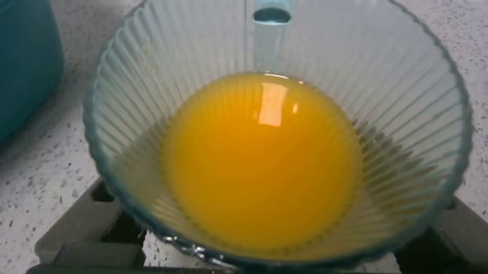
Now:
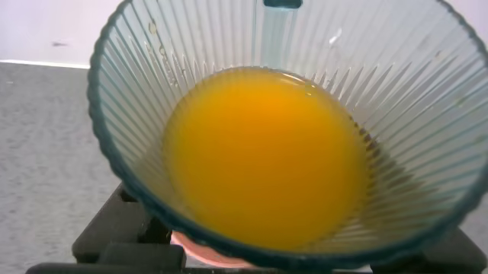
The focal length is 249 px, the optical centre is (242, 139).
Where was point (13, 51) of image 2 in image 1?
out of view
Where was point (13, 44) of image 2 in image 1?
out of view
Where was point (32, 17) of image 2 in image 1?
out of view
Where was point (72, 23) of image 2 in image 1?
out of view
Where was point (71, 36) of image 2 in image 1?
out of view
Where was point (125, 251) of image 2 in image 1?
on the gripper
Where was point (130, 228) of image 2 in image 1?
on the gripper
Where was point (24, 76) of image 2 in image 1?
out of view
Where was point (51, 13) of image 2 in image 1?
out of view
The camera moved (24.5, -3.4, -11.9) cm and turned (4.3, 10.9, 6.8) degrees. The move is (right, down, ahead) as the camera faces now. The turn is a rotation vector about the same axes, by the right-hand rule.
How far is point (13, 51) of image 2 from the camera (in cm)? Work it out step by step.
Same point in image 1: out of view, so can't triangulate
Depth ≈ 36.4 cm
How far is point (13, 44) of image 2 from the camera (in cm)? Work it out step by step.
Same point in image 1: out of view, so can't triangulate
Depth ≈ 35.6 cm
